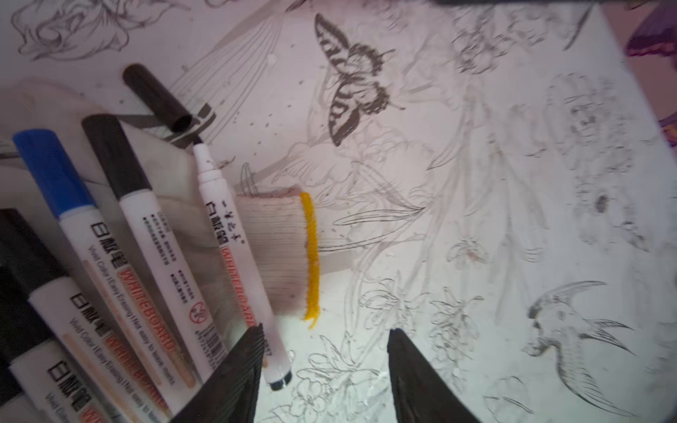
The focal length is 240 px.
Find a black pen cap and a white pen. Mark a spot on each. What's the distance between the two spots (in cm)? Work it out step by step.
Black pen cap: at (139, 80), depth ≈ 12.2 cm
White pen: at (109, 141), depth ≈ 10.3 cm
Gap across the image ≈ 3.5 cm
Depth gap = 12.2 - 10.3 = 1.9 cm
Distance = √(gap across the image² + depth gap²) = √(3.5² + 1.9²) = 4.0 cm
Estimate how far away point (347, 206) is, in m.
0.160
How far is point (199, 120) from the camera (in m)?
0.138
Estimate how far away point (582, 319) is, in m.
0.215
